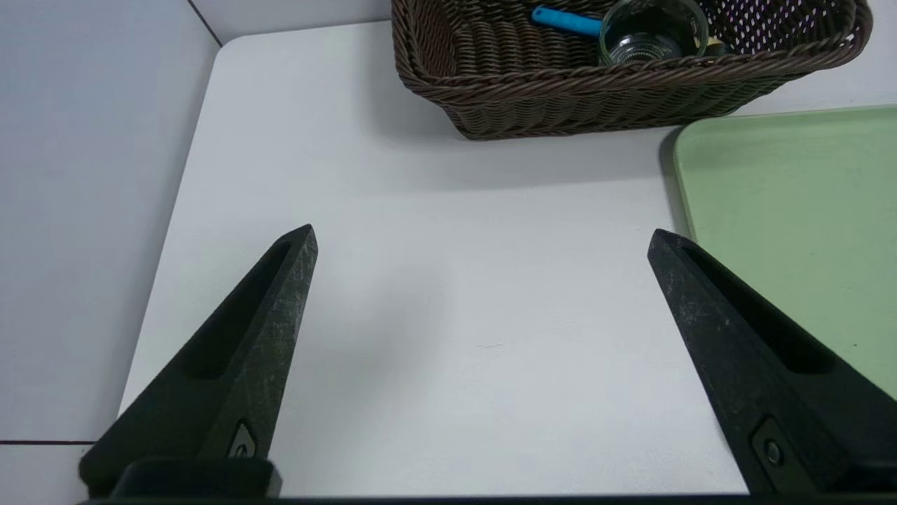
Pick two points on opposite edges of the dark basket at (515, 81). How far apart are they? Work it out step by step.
Real span ~ 25.8 cm
Edges: (397, 69), (816, 69)
Span in the image = 816 - 397 = 419 px
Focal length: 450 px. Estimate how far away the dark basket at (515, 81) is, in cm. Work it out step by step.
Distance = focal length * real span / span in the image = 450 * 25.8 / 419 = 27.7 cm
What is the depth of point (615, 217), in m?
0.35
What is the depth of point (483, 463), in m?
0.29
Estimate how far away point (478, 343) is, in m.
0.32
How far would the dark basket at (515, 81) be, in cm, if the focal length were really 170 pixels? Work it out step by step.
Distance = focal length * real span / span in the image = 170 * 25.8 / 419 = 10.5 cm
